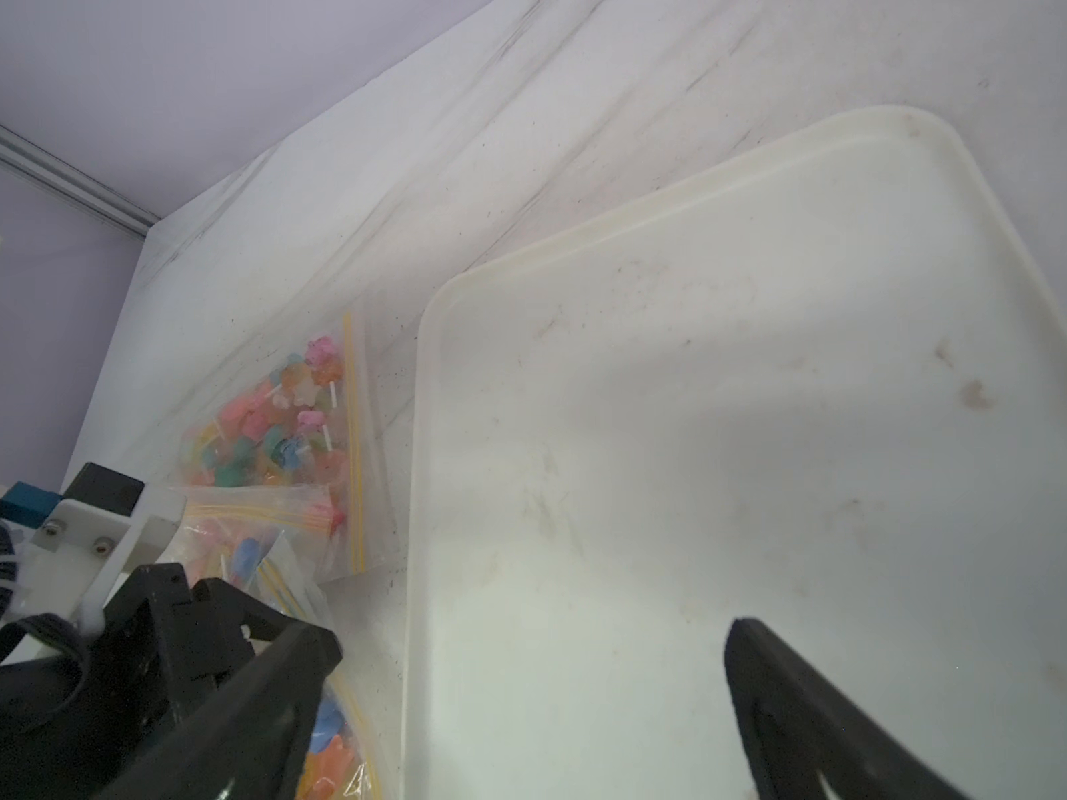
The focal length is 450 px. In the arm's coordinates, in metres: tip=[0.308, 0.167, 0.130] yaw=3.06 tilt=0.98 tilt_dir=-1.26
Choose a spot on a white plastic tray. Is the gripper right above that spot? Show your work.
White plastic tray: pixel (763, 401)
Spot straight below the gripper: (653, 625)
Offset right in the picture ~ 0.056 m
Offset up in the picture ~ 0.082 m
Picture right, in the arm's axes = (cos(yaw), sin(yaw)) = (cos(3.06), sin(3.06)) = (-0.997, 0.082)
Picture up, in the arm's axes = (-sin(yaw), cos(yaw)) = (-0.082, -0.997)
Move = offset right * picture right + offset up * picture up = 0.056 * (-0.997, 0.082) + 0.082 * (-0.082, -0.997) = (-0.063, -0.077) m
Goal = tip + move = (0.308, 0.167) + (-0.063, -0.077) = (0.245, 0.090) m
Length of the move = sqrt((-0.063)**2 + (-0.077)**2) = 0.099 m
Lined up (within 0.02 m)? 0.099 >= 0.02, so no
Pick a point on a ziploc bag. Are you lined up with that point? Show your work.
Ziploc bag: pixel (293, 435)
Spot straight below the gripper: (653, 625)
Offset right in the picture ~ -0.239 m
Offset up in the picture ~ 0.108 m
Picture right, in the arm's axes = (cos(yaw), sin(yaw)) = (cos(3.06), sin(3.06)) = (-0.997, 0.082)
Picture up, in the arm's axes = (-sin(yaw), cos(yaw)) = (-0.082, -0.997)
Move = offset right * picture right + offset up * picture up = -0.239 * (-0.997, 0.082) + 0.108 * (-0.082, -0.997) = (0.229, -0.127) m
Goal = tip + move = (0.308, 0.167) + (0.229, -0.127) = (0.537, 0.040) m
Length of the move = sqrt(0.229**2 + (-0.127)**2) = 0.262 m
Lined up (within 0.02 m)? 0.262 >= 0.02, so no
